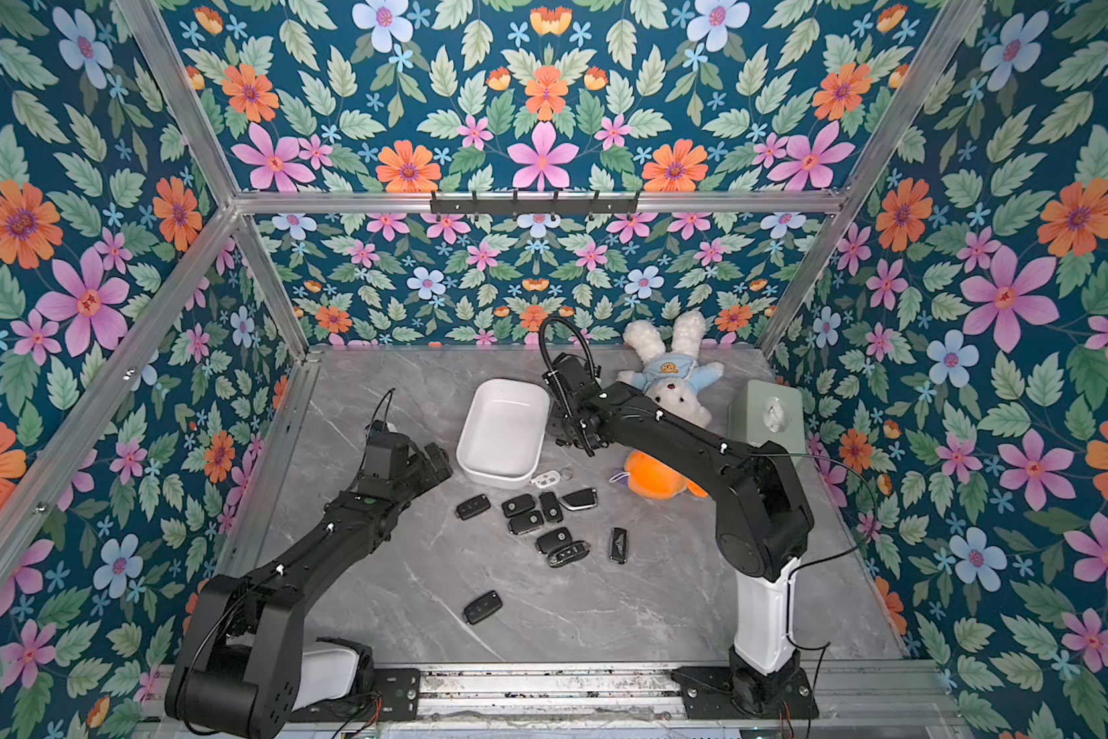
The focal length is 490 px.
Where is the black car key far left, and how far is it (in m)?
(466, 509), 0.941 m
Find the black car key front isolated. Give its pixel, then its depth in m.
(486, 605), 0.827 m
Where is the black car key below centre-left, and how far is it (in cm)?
(529, 520), 92.6 cm
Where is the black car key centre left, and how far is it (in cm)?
(524, 502), 95.1 cm
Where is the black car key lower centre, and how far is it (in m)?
(550, 541), 0.907 m
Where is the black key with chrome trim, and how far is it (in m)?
(567, 556), 0.875 m
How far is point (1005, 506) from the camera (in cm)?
67.6
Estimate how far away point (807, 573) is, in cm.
88.1
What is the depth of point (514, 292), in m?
1.142
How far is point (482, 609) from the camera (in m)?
0.823
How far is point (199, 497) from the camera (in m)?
0.893
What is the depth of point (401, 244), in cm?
104.3
